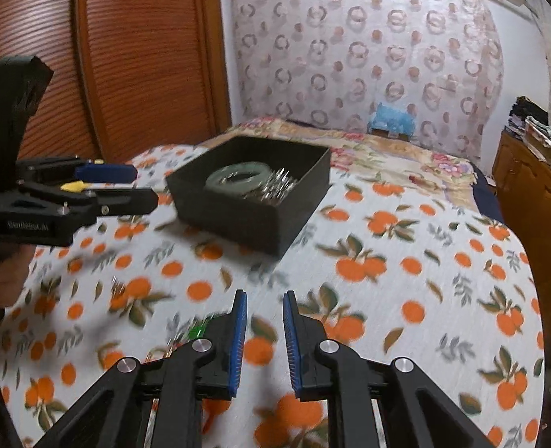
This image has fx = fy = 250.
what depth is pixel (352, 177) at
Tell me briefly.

Pixel (352, 177) is at a depth of 31.1 centimetres.

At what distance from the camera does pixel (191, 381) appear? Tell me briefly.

Pixel (191, 381) is at a depth of 5.7 centimetres.

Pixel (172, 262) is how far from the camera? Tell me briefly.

The z-distance from the camera to pixel (172, 262) is 21.2 centimetres.

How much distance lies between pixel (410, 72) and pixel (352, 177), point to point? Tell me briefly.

The real-world distance between pixel (410, 72) and pixel (352, 177) is approximately 184.8 centimetres.

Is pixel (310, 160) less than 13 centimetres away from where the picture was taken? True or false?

false

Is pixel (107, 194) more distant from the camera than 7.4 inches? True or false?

false

